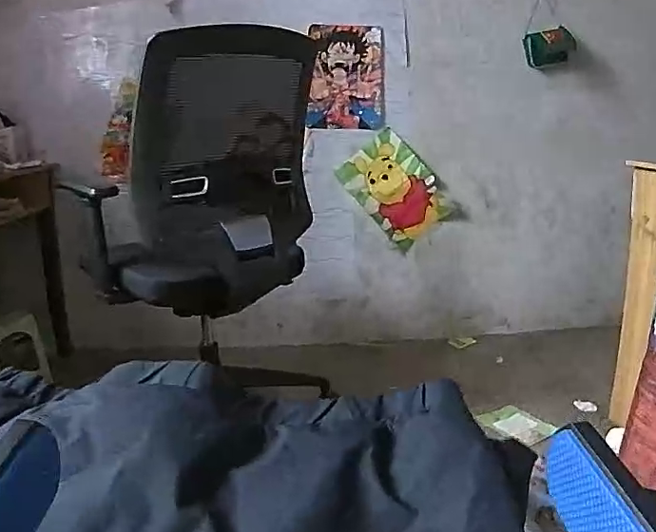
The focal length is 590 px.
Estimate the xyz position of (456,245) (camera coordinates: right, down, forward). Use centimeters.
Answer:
(45.4, -7.1, 203.3)

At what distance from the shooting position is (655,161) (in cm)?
199.5

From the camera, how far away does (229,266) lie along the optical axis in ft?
3.811

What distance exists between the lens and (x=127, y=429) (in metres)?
0.379

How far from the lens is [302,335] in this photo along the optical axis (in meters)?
2.078

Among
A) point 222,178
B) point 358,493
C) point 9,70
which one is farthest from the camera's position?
point 9,70

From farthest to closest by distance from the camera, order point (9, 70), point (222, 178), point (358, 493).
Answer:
point (9, 70) → point (222, 178) → point (358, 493)

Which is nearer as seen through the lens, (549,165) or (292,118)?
(292,118)

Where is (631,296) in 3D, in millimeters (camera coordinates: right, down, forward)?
(765, 79, 1335)

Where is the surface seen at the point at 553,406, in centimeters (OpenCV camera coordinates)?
(65.2, 40.3, 156.8)

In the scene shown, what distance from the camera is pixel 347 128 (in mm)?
1929

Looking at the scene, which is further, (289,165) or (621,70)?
(621,70)

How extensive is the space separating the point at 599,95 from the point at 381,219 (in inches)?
37.33

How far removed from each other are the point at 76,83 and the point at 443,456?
1.880 metres

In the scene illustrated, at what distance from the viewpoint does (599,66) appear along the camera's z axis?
6.272 feet

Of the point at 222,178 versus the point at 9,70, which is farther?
the point at 9,70

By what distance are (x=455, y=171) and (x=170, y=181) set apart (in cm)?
116.0

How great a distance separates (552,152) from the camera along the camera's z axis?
1.974 meters

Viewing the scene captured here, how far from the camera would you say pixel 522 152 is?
1970 millimetres

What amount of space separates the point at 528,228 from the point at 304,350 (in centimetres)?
91.3

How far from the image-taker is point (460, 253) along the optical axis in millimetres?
2039

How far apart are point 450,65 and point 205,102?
1.100 meters

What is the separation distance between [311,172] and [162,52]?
1.009 m
